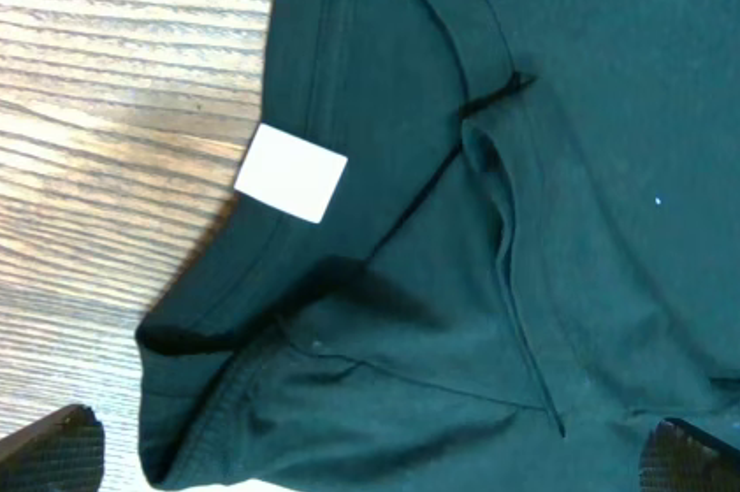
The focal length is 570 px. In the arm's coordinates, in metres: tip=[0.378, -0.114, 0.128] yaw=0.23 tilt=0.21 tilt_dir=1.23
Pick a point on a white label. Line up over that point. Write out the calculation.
White label: pixel (290, 173)
Where the gripper would land: (335, 226)
Error right in the picture ≈ -0.016 m
Error up in the picture ≈ 0.022 m
Picture right, in the arm's axes = (cos(yaw), sin(yaw)) = (cos(0.23), sin(0.23)) = (0.974, 0.228)
Picture up, in the arm's axes = (-sin(yaw), cos(yaw)) = (-0.228, 0.974)
Move = error right × picture right + error up × picture up = -0.016 × (0.974, 0.228) + 0.022 × (-0.228, 0.974) = (-0.021, 0.018) m
Goal = tip + move = (0.378, -0.114) + (-0.021, 0.018) = (0.357, -0.096) m
Length of the move = √((-0.021)² + 0.018²) = 0.028 m
Already lined up (within 0.02 m)? 0.028 ≥ 0.02, so no
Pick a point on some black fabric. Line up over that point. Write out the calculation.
Black fabric: pixel (617, 250)
Where the gripper would land: (335, 226)
Error right in the picture ≈ 0.118 m
Error up in the picture ≈ -0.011 m
Picture right, in the arm's axes = (cos(yaw), sin(yaw)) = (cos(0.23), sin(0.23)) = (0.974, 0.228)
Picture up, in the arm's axes = (-sin(yaw), cos(yaw)) = (-0.228, 0.974)
Move = error right × picture right + error up × picture up = 0.118 × (0.974, 0.228) + (-0.011) × (-0.228, 0.974) = (0.117, 0.016) m
Goal = tip + move = (0.378, -0.114) + (0.117, 0.016) = (0.495, -0.098) m
Length of the move = √(0.117² + 0.016²) = 0.118 m
Already lined up (within 0.02 m)? 0.118 ≥ 0.02, so no
